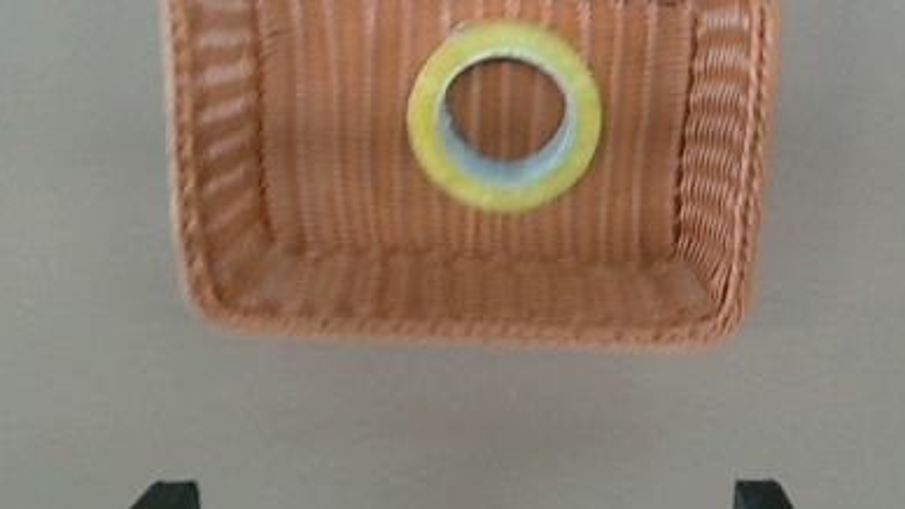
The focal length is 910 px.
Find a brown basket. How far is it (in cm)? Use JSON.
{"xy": [316, 229], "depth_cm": 59.3}
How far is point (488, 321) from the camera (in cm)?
55.4
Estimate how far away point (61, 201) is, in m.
0.585
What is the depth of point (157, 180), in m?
0.585
